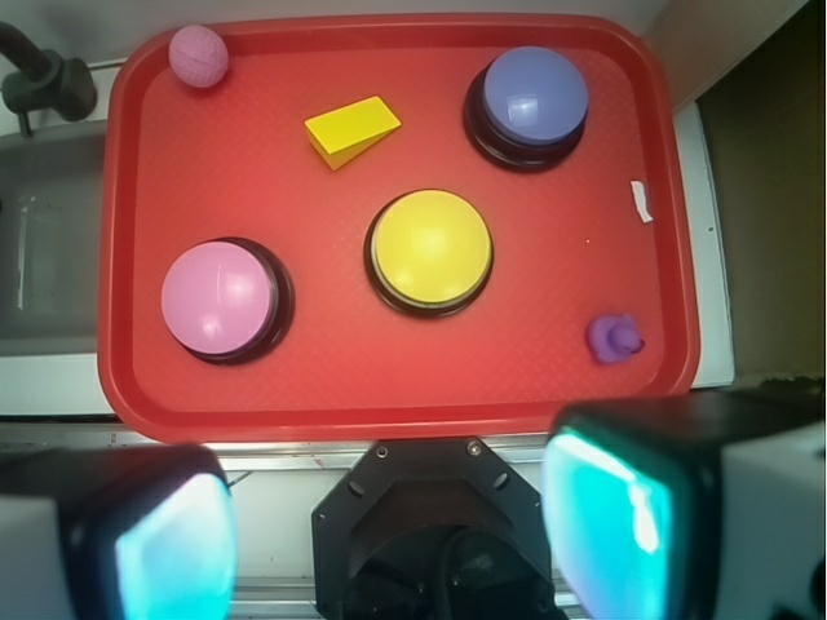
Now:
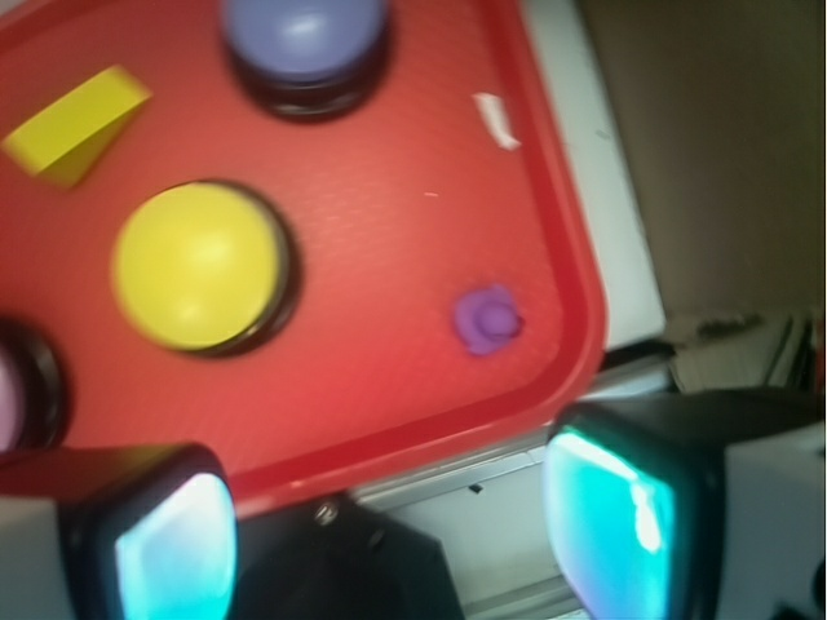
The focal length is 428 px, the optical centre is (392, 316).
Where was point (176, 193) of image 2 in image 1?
[432, 194]
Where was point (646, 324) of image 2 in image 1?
[721, 376]
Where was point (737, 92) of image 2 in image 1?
[816, 219]
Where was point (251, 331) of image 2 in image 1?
[458, 300]
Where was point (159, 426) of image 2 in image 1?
[353, 358]
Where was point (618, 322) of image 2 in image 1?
[703, 366]
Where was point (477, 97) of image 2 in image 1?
[631, 182]
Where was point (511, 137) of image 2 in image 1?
[648, 215]
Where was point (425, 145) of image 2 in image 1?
[589, 206]
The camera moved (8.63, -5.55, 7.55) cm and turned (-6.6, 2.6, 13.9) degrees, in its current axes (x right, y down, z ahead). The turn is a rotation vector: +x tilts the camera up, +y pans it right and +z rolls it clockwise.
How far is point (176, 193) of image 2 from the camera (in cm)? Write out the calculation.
Match in image 1: (432, 194)
Lens distortion: small
Corrected for the turn = (432, 194) rotated by (6.6, -2.6, -13.9) degrees = (376, 135)
Shift in x = 376 - 176 = 200 px
Pixels from centre = 376 - 392 = -16 px
Depth = (focal length * move right - pixels from centre * move ahead) / shift = (428 * 8.63 - (-16) * 7.55) / 200 = (3693.64 - (-120.8)) / 200 = 3814.44 / 200 = 19.1 cm
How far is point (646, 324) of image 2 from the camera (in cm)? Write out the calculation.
Match in image 1: (721, 376)
Lens distortion: too large to triangulate
Depth by eye ~ 23.9 cm
